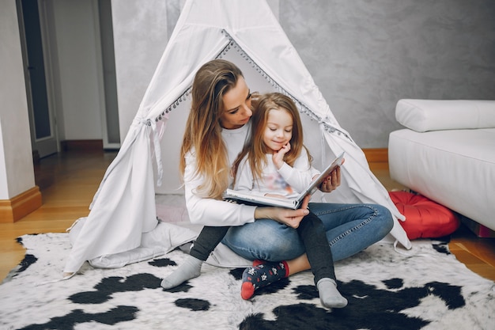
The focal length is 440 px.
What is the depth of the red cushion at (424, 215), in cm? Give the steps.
Edges: (389, 192), (459, 226)
True size ≈ 33.7 cm
Size in the image = √((459 − 389)² + (226 − 192)²) = 78 px
Distance from the camera = focal length × true size ÷ size in the image = 440 × 33.7 ÷ 78 = 190.1 cm
